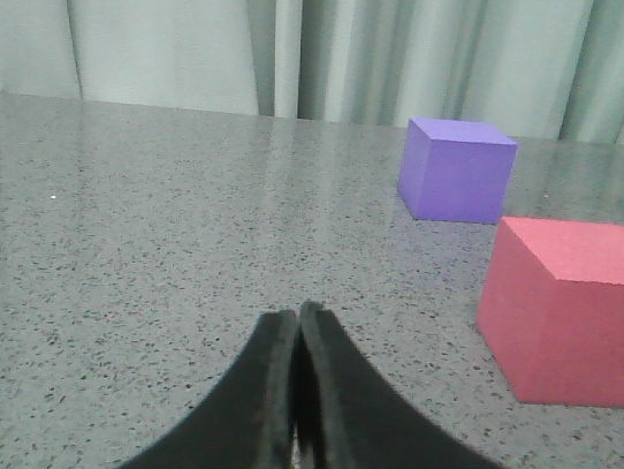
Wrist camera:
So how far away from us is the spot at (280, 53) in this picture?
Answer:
61.5 centimeters
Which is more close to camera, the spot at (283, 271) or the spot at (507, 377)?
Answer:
The spot at (507, 377)
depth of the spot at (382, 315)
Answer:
28.8 centimeters
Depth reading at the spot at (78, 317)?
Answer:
25.8 centimeters
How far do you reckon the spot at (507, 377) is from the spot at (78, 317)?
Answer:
19.3 centimeters
